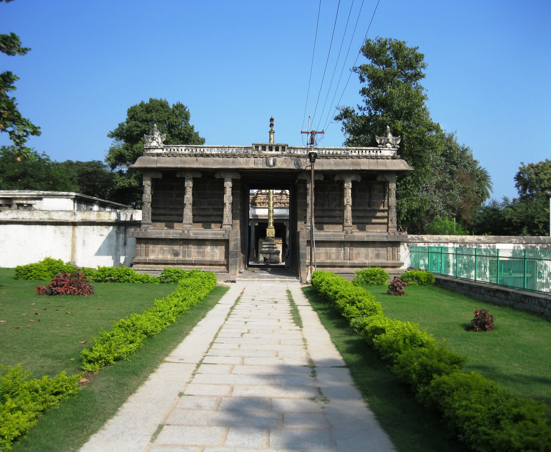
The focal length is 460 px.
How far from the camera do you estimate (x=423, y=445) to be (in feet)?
13.8

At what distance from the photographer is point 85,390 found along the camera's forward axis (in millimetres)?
5430

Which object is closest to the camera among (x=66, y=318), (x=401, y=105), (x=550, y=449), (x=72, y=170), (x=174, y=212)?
(x=550, y=449)

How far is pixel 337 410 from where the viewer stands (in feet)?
17.0

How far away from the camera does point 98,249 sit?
75.4ft

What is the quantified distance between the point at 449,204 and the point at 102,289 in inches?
1227

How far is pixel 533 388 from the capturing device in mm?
5465

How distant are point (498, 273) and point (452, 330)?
509 cm

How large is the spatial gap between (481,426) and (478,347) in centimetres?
409

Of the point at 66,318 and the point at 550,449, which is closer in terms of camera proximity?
the point at 550,449

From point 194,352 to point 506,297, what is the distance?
8309 mm

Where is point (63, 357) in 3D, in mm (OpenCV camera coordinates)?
(-3111, 1933, 6680)

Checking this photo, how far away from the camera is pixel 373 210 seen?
21.4 m

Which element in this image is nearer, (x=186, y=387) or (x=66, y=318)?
(x=186, y=387)

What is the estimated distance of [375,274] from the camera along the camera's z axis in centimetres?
1722

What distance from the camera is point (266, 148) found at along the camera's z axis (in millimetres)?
20016

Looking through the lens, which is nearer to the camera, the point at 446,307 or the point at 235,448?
the point at 235,448

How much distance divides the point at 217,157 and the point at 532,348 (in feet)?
48.4

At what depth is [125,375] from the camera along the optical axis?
6.10 metres

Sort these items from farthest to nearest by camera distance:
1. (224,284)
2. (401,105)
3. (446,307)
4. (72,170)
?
(72,170) > (401,105) > (224,284) > (446,307)

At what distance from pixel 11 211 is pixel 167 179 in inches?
339

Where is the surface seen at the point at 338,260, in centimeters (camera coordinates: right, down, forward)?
(268, 144, 1931)

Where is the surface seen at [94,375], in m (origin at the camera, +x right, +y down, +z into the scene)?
(-2.41, 1.99, 6.05)
